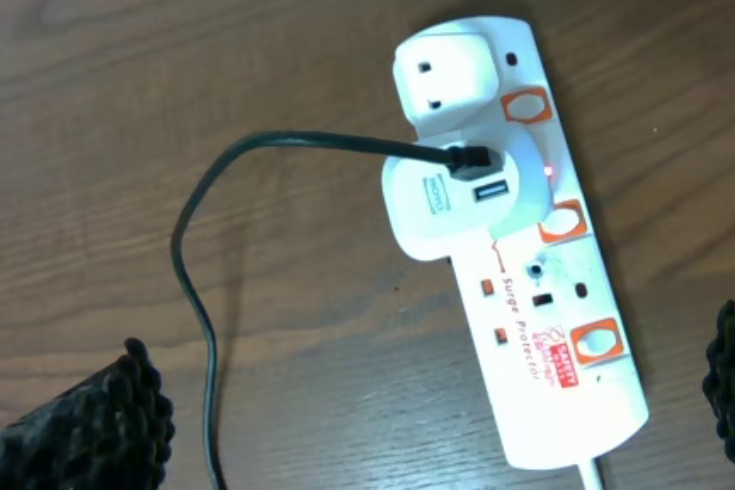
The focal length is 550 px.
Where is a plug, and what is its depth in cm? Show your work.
Pixel: (446, 208)
Endpoints: (389, 213), (542, 162)
Size in the image = sqrt((542 - 389)^2 + (213 - 162)^2) = 161 px
Physical size ≈ 6.8 cm
Distance = focal length * physical size / size in the image = 550 * 6.8 / 161 = 23.2 cm
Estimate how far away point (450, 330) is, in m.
0.29
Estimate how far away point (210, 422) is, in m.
0.31
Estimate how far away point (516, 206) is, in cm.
22.4
